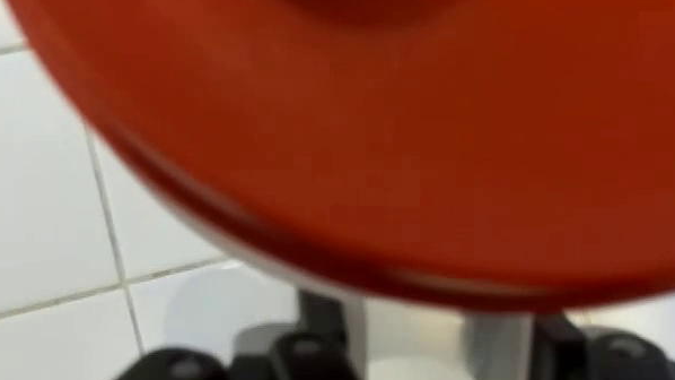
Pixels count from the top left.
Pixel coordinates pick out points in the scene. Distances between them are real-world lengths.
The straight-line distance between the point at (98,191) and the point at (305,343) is 254mm.
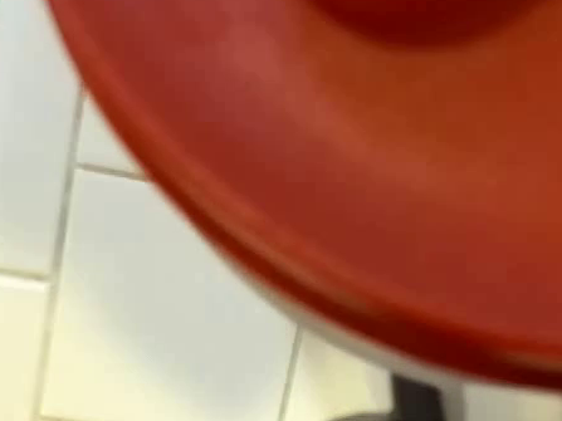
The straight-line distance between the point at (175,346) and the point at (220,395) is 30mm.
